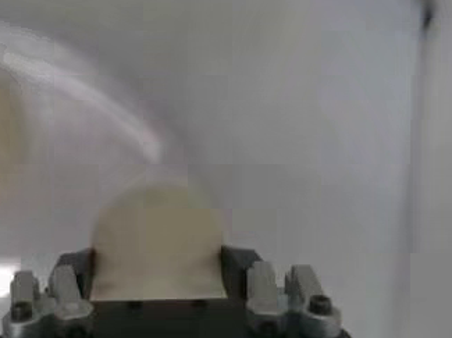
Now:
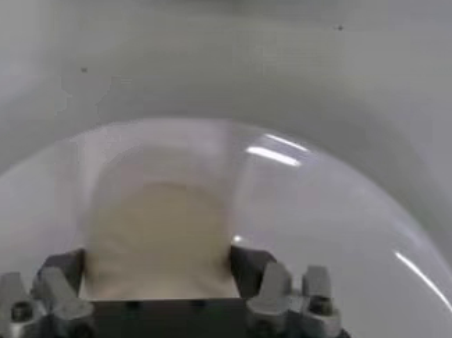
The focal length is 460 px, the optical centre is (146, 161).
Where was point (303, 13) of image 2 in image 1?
out of view
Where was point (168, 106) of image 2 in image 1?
out of view
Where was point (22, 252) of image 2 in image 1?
out of view
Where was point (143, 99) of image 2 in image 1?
out of view
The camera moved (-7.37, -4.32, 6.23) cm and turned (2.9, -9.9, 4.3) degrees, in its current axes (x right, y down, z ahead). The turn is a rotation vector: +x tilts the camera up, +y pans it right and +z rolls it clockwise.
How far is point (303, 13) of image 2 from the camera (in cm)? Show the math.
Match in image 1: out of view, so can't triangulate
Depth ≈ 27.7 cm
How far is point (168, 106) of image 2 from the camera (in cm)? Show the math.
Match in image 1: out of view, so can't triangulate
Depth ≈ 26.7 cm
